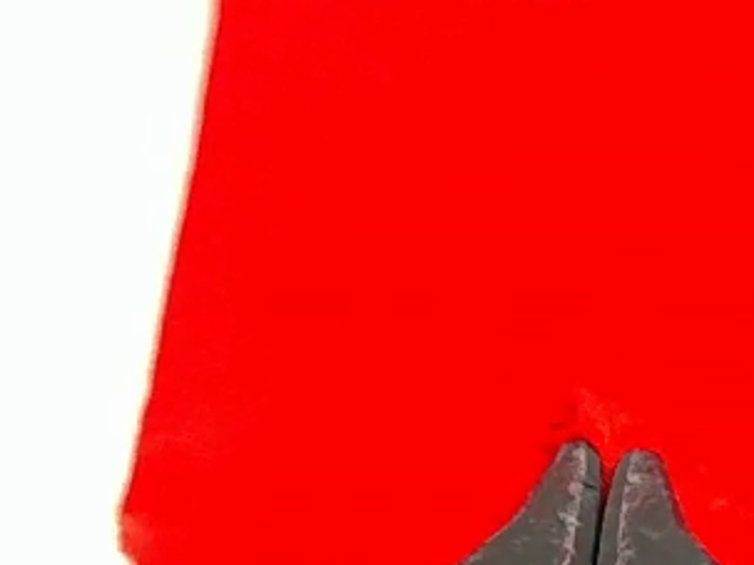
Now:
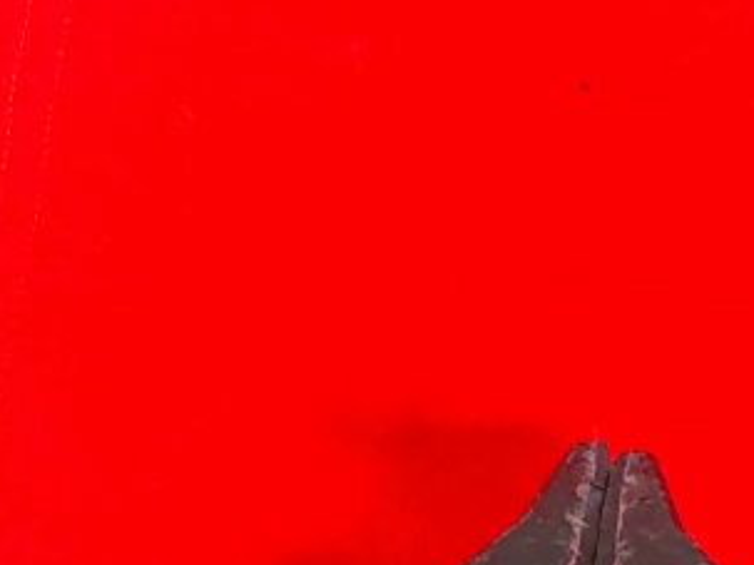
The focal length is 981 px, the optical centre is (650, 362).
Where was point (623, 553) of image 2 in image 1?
on the gripper
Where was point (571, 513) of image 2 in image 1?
on the gripper
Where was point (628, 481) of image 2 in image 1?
on the gripper
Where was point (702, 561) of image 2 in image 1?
on the gripper
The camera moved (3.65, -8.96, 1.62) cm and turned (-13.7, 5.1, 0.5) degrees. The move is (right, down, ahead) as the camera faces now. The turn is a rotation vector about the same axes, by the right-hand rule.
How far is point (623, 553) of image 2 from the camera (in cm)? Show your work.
In image 1: it moves with the camera, so can't triangulate
Estimated depth ≈ 10.0 cm
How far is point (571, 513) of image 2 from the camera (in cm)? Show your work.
In image 1: it moves with the camera, so can't triangulate
Estimated depth ≈ 11.3 cm
